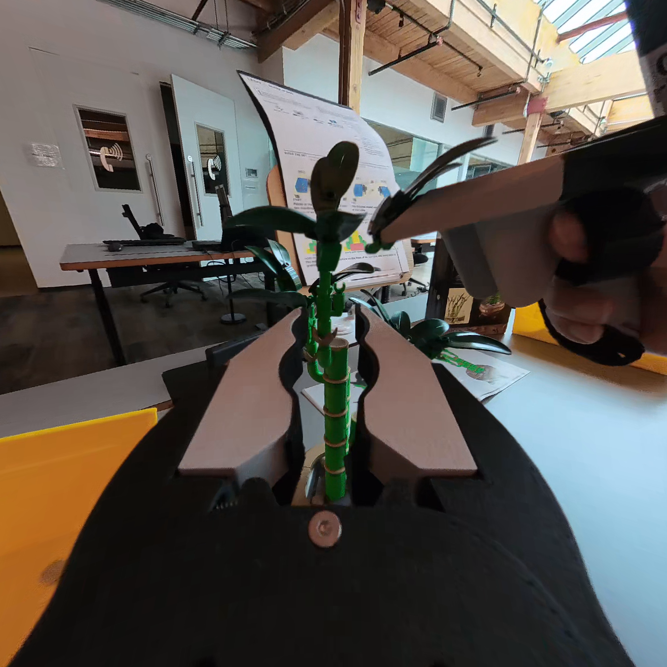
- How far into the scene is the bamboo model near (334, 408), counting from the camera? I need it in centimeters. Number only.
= 18.7
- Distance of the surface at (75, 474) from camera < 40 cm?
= yes
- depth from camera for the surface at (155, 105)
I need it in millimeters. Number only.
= 3406
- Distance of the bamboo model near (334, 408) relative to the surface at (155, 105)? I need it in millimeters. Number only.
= 4802
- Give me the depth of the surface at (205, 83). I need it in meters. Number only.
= 3.614
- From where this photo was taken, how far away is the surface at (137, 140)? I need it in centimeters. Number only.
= 341.6
